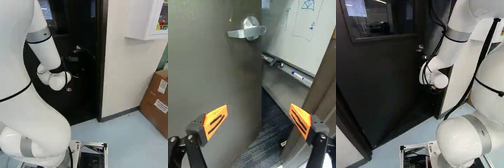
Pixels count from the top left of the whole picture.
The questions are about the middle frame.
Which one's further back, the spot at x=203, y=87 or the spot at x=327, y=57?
The spot at x=203, y=87

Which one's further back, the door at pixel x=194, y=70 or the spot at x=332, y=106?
The door at pixel x=194, y=70

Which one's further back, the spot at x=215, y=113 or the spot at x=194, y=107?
The spot at x=194, y=107

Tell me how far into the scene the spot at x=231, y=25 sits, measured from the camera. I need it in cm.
Approx. 31.1 cm

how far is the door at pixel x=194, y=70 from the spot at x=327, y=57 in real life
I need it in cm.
Approx. 40.0 cm

